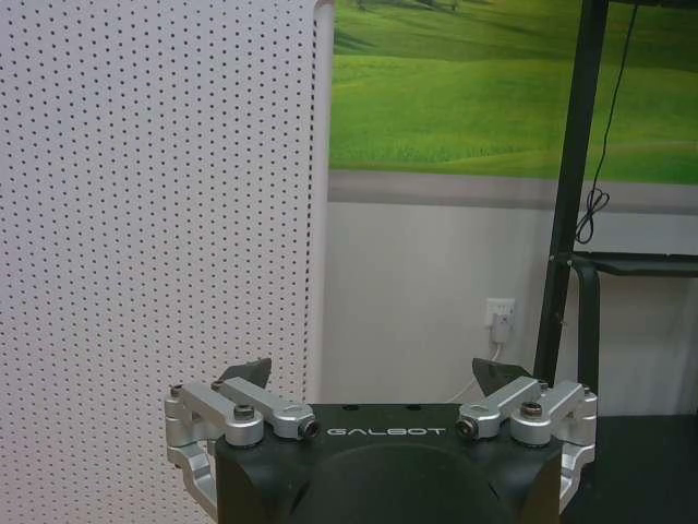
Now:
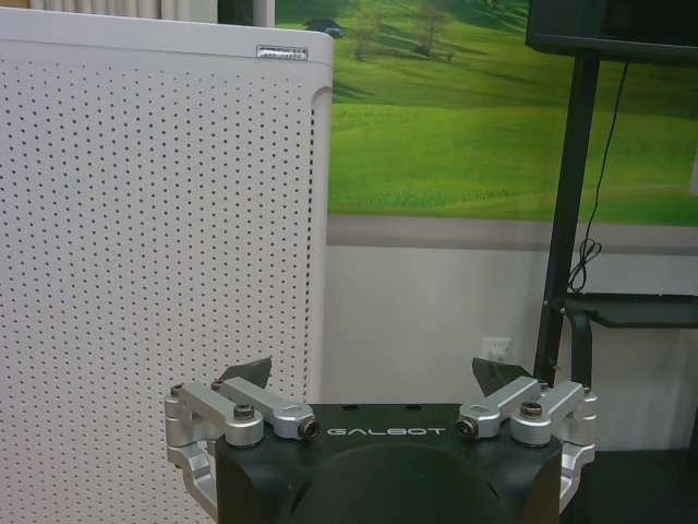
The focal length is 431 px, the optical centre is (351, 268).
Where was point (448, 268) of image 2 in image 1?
[452, 226]
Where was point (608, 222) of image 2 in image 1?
[613, 179]
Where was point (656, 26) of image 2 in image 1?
out of view
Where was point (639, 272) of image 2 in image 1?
[646, 232]
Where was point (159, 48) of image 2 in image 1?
out of view
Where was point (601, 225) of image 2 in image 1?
[607, 182]
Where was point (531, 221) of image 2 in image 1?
[536, 177]
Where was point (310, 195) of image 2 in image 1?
[312, 112]
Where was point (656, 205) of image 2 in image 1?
[663, 163]
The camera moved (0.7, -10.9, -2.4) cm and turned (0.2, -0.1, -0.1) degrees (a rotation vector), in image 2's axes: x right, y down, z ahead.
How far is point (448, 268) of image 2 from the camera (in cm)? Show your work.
Match in image 1: (452, 226)
Lens distortion: small
Corrected for the turn = (452, 226) rotated by (-0.2, 0.1, 0.1) degrees = (453, 228)
Disparity in y = 228 - 268 = -40 px
Pixels from centre = 228 - 268 = -40 px
Depth = (focal length * move down - pixels from centre * move ahead) / disparity = (431 * (-10.9) - (-40) * (-2.4)) / (-40) = (-4697.9 - 96) / (-40) = -4793.9 / (-40) = 119.8 cm
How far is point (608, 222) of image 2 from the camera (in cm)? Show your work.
Match in image 1: (613, 179)
Lens distortion: small
Corrected for the turn = (613, 179) rotated by (-0.2, 0.1, 0.1) degrees = (614, 181)
Disparity in y = 181 - 222 = -41 px
Pixels from centre = 181 - 268 = -87 px
Depth = (focal length * move down - pixels from centre * move ahead) / disparity = (431 * (-10.9) - (-87) * (-2.4)) / (-41) = (-4697.9 - 208.8) / (-41) = -4906.7 / (-41) = 119.7 cm
